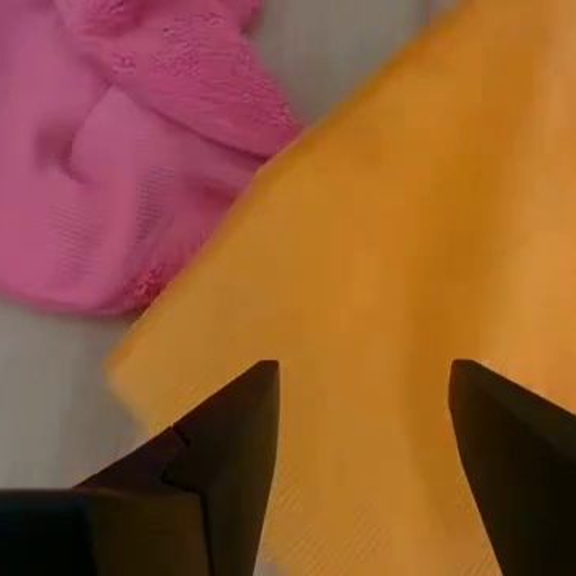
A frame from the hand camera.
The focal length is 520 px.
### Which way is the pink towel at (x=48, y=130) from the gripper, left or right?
left

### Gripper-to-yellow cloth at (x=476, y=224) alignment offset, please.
right: 3.8 cm / up: 1.6 cm

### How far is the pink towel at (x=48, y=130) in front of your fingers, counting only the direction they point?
9.8 cm

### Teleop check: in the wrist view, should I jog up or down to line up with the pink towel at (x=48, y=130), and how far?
up: 4.4 cm

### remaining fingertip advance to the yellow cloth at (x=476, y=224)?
7.1 cm

